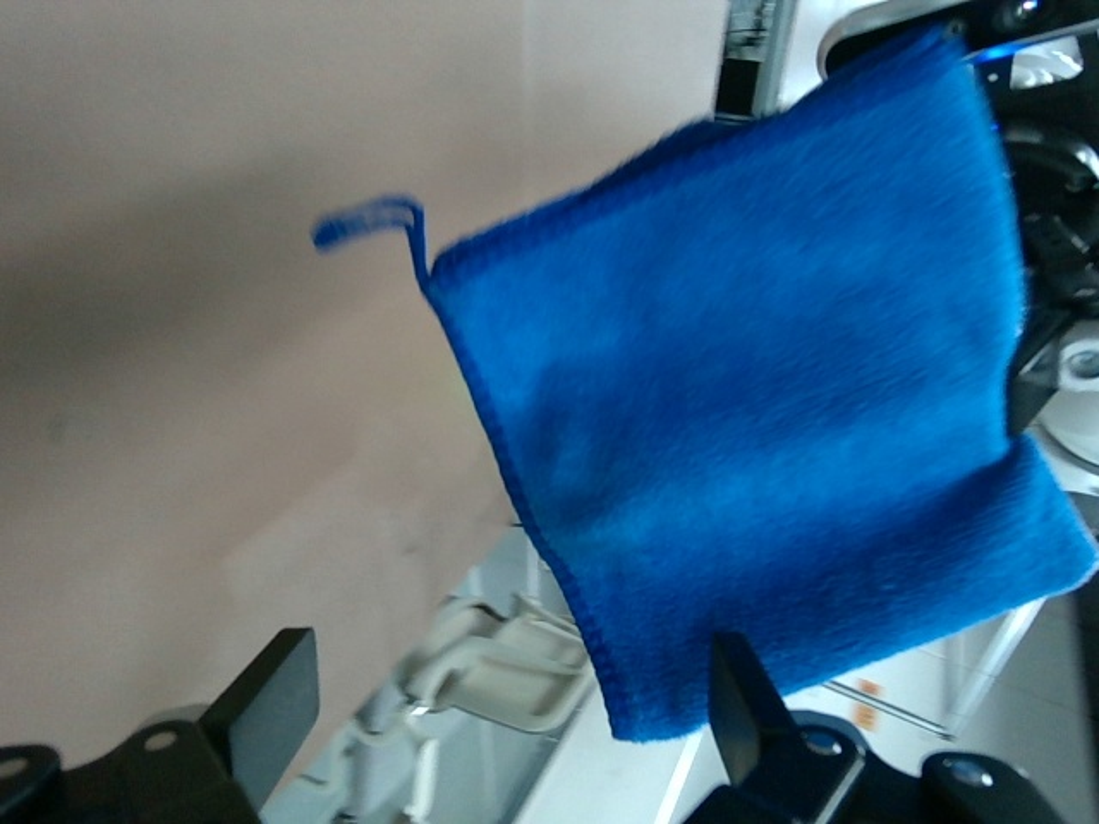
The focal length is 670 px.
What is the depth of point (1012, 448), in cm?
17.4
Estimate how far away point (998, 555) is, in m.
0.17
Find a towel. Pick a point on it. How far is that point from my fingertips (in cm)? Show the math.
Where the fingertips would meet: pixel (513, 670), depth ≈ 16.4 cm
Towel: pixel (734, 352), depth ≈ 17.1 cm
Ahead = object depth - fingertip depth = 17.1 - 16.4 = 0.7 cm
Right of the fingertips ≈ 5.6 cm
Down from the fingertips ≈ -7.9 cm
Straight-line distance = sqrt(ahead^2 + right^2 + down^2) = sqrt(0.7^2 + 5.6^2 + (-7.9)^2) = 9.7 cm
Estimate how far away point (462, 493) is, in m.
0.90
